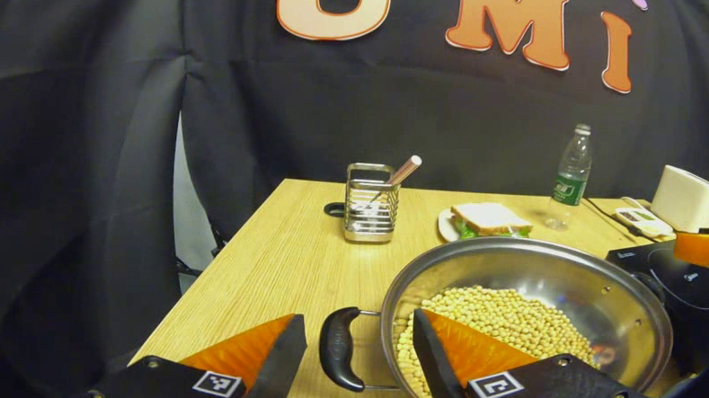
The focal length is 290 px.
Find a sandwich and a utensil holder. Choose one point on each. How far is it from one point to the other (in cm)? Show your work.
Sandwich: at (483, 218), depth ~ 40.9 cm
Utensil holder: at (370, 194), depth ~ 38.4 cm
Gap in the image plane ~ 18.1 cm
Depth gap = 40.9 - 38.4 = 2.5 cm
Distance = sqrt(gap in the image plane**2 + depth gap**2) = sqrt(18.1**2 + 2.5**2) = 18.3 cm
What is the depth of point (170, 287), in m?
0.589
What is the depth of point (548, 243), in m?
0.265
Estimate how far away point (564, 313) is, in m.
0.215
